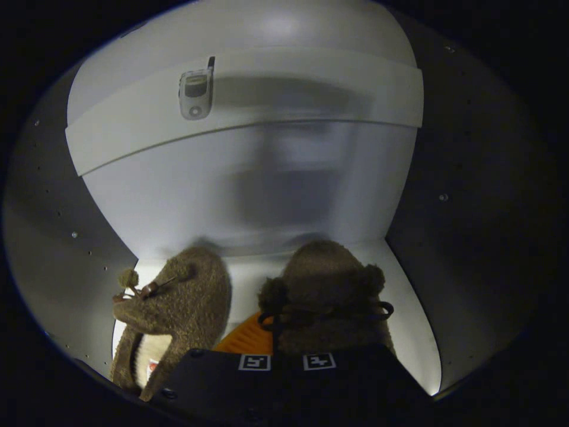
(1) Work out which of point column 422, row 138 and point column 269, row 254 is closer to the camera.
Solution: point column 422, row 138
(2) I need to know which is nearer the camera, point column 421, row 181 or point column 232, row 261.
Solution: point column 421, row 181
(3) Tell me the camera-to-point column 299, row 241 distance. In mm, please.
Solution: about 201 millimetres
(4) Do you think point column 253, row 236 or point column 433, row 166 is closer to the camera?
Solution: point column 433, row 166
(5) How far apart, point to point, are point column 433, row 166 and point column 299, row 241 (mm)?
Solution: about 153 millimetres
